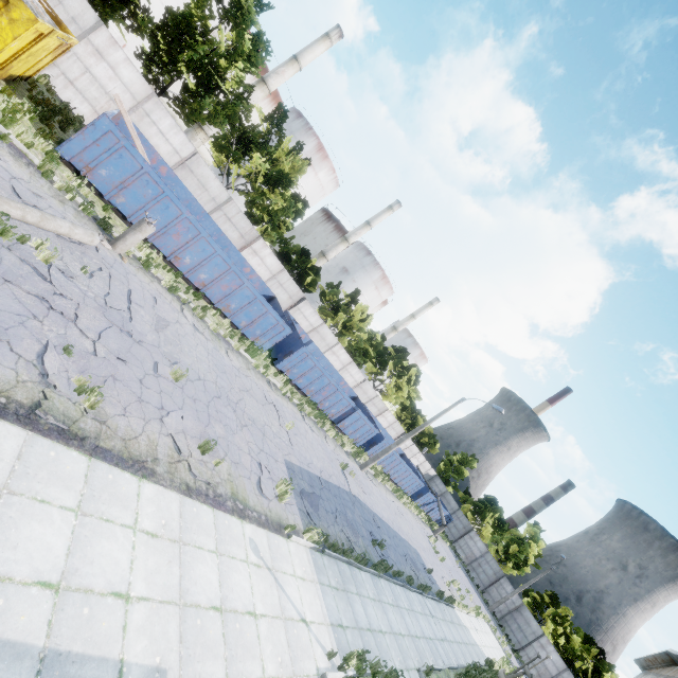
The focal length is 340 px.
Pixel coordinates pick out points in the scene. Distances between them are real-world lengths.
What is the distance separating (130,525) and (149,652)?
1.75 metres

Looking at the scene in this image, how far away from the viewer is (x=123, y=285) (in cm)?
1023

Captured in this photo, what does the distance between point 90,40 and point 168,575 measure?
69.8ft

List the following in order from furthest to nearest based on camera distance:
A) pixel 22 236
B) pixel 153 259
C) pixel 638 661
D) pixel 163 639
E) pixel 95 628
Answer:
pixel 638 661 > pixel 153 259 > pixel 22 236 > pixel 163 639 > pixel 95 628

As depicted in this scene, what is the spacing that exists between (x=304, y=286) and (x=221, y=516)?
2300 centimetres

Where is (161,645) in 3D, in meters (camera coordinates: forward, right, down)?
(4.87, -2.55, 4.40)

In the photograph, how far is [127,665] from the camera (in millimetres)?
4352

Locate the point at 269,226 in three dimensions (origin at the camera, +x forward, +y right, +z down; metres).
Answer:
(31.11, -6.37, -10.35)

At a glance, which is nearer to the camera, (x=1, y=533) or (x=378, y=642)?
(x=1, y=533)

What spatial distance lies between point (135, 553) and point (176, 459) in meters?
2.37

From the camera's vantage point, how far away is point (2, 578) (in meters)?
3.81

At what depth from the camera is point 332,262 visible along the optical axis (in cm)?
6662

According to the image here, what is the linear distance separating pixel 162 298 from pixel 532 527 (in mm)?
50950

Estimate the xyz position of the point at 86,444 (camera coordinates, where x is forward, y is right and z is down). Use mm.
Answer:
(5805, -4326, 1805)

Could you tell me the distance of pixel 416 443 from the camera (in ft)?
165

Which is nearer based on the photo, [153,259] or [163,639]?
[163,639]

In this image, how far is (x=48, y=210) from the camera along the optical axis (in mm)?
9211

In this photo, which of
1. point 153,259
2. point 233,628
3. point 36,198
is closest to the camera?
point 233,628

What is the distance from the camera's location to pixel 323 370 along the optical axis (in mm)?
21453

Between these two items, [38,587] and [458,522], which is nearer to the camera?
[38,587]

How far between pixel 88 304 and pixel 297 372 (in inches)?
527

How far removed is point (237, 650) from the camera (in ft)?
19.5

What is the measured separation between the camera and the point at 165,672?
4.70m
